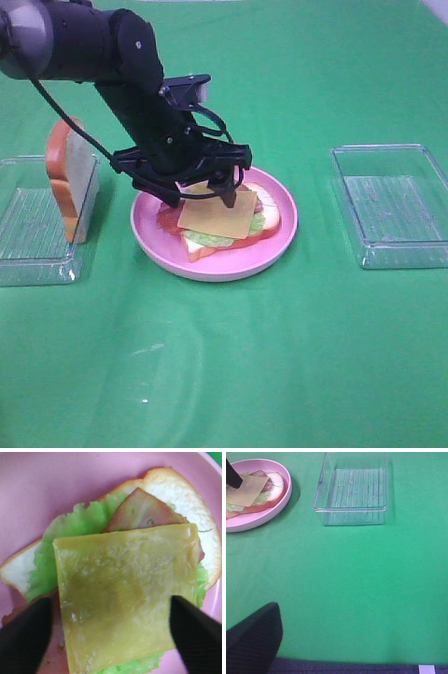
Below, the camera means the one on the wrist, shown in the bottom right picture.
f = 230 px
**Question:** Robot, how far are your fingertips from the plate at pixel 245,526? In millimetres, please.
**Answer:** 387 millimetres.

